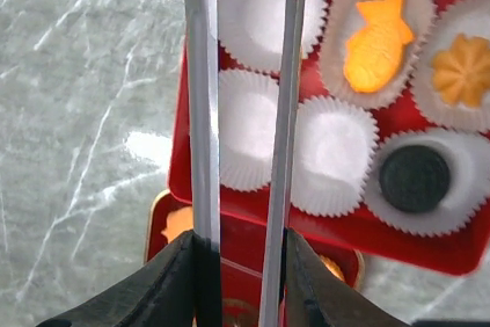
(1) How wide must the gripper open to fit around the dark round at <416, 179>?
Solution: About 46 millimetres across.
(2) How distant is the flower at <466, 70> from the dark round at <416, 179>?
Solution: Around 73 millimetres.
(3) I'm wondering how far the fish at <378, 41> is from the box at <433, 254>.
Solution: My estimate is 136 millimetres.
